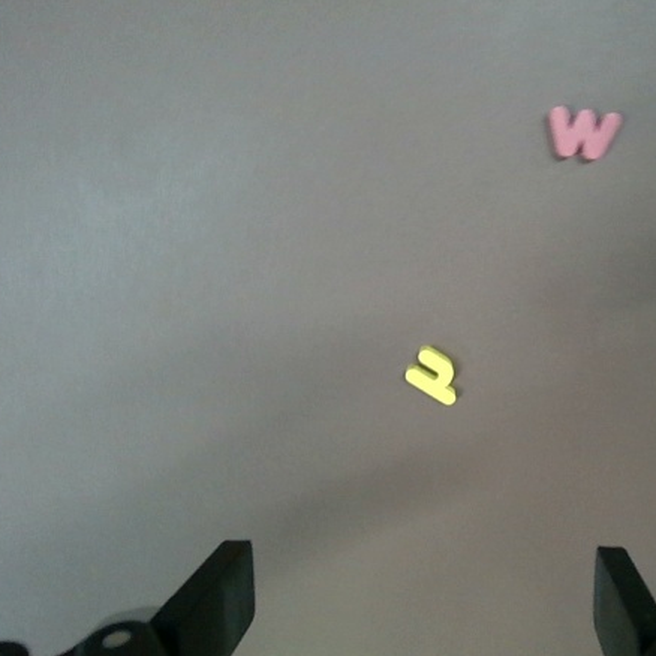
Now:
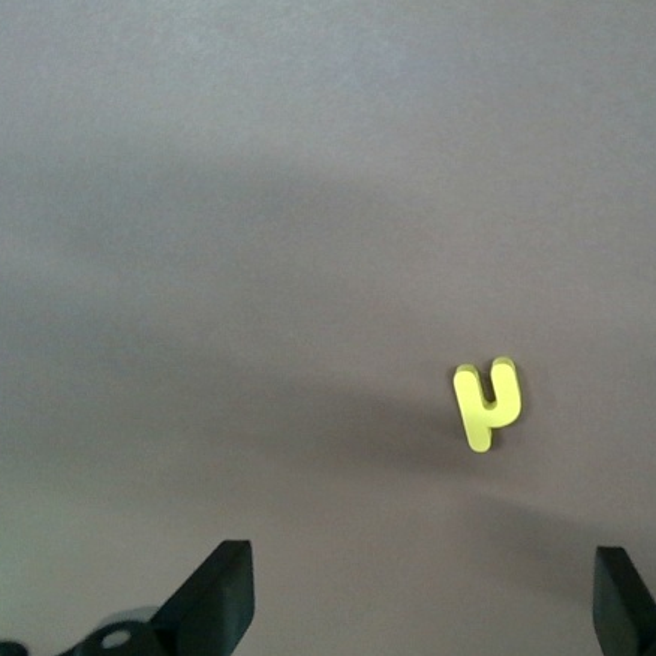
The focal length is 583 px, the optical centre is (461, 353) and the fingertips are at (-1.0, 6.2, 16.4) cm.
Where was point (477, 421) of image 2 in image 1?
[438, 389]
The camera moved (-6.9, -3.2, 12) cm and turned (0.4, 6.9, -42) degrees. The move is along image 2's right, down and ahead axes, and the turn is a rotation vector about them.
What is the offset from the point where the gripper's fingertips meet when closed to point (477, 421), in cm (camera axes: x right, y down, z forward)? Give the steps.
In image 1: (438, 389)
Lens distortion: small
With the camera's turn undone = (438, 389) rotated by (-0.4, -6.9, 42) degrees = (353, 343)
Shift in x = 353 − 477 = -124 px
Pixels from centre = 353 − 461 = -108 px
Depth = (focal length × move right − pixels from centre × move ahead) ÷ shift = (583 × (-6.9) − (-108) × 12) ÷ (-124) = (-4022.7 − (-1296)) ÷ (-124) = -2726.7 ÷ (-124) = 22.0 cm
Right of the camera = (x − centre x) × depth ÷ focal length = (477 − 461) × 22.0 ÷ 583 = 0.6 cm
Down from the camera = (y − centre y) × depth ÷ focal length = (421 − 353) × 22.0 ÷ 583 = 2.6 cm
From the fingertips = (right, down, depth) − fingertips = (0.6, 2.6, 22.0) − (-1.0, 6.2, 16.4) = (1.6, -3.6, 5.6) cm
Between the fingers? no
